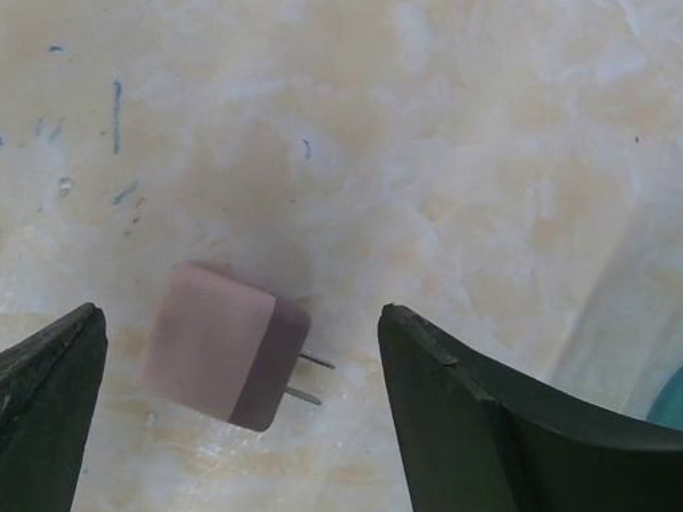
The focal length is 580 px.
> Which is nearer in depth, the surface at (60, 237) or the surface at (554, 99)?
the surface at (60, 237)
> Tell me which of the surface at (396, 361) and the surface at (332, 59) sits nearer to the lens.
the surface at (396, 361)
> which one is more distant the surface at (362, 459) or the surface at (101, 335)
the surface at (362, 459)
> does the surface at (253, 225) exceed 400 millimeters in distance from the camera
nope
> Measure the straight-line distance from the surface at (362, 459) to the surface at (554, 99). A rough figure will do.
156 millimeters
